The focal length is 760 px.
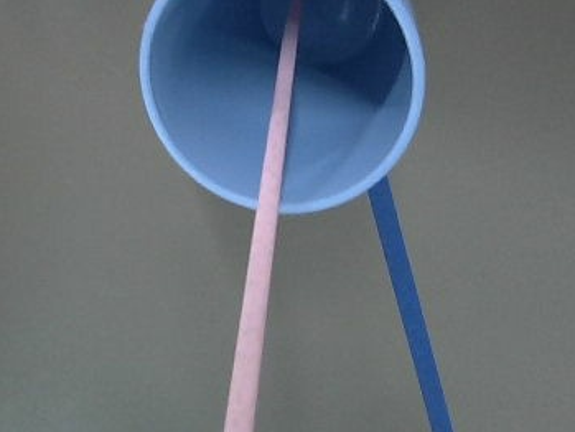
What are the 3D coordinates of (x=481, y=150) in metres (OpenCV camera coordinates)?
(0.079, -0.027, 0.315)

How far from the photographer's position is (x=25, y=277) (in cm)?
39.1

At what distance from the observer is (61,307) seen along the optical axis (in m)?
0.395

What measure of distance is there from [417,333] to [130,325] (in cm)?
14.4

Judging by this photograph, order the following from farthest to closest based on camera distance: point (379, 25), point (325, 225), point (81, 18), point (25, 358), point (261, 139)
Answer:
point (25, 358)
point (325, 225)
point (81, 18)
point (379, 25)
point (261, 139)

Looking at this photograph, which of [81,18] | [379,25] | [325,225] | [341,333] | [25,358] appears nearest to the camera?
[379,25]

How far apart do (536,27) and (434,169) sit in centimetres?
6.9

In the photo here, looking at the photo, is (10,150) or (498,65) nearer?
(498,65)

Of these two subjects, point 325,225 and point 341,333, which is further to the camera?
point 341,333

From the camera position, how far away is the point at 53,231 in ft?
1.226

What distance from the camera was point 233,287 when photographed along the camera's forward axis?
36.9 centimetres

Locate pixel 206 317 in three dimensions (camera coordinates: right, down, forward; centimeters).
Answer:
(-4.0, 5.0, 38.0)

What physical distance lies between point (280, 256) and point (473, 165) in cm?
9.6

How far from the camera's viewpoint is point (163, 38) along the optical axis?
216 millimetres

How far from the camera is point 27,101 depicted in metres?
0.343

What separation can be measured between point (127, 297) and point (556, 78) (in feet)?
0.734

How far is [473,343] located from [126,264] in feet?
0.555

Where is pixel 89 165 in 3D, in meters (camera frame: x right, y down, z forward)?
(-0.093, -0.024, 0.353)

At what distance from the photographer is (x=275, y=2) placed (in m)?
0.299

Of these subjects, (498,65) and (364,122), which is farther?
(498,65)

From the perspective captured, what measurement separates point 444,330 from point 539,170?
0.290 feet

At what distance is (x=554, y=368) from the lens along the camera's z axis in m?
0.356

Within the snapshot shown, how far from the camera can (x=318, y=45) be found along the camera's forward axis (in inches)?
11.97
